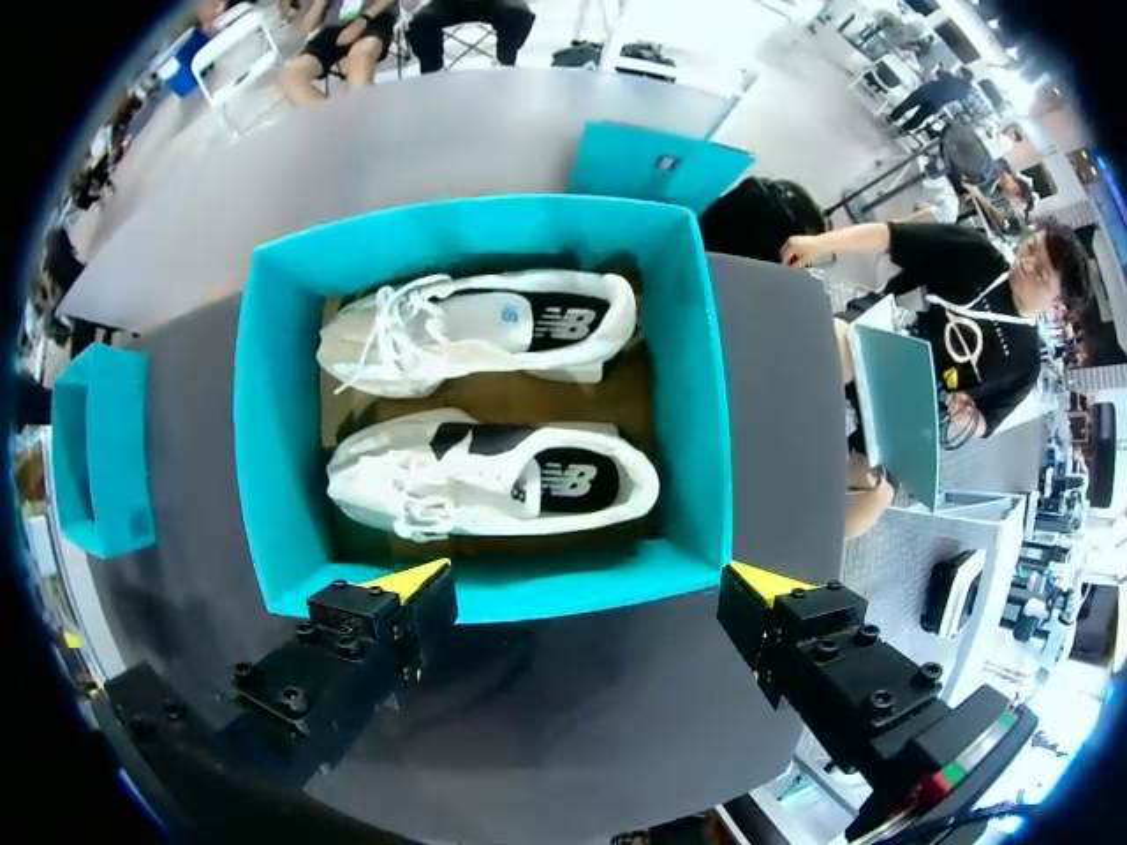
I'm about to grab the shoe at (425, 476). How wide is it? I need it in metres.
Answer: 0.085
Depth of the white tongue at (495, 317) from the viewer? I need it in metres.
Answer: 0.280
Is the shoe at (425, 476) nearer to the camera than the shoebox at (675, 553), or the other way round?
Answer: shoe
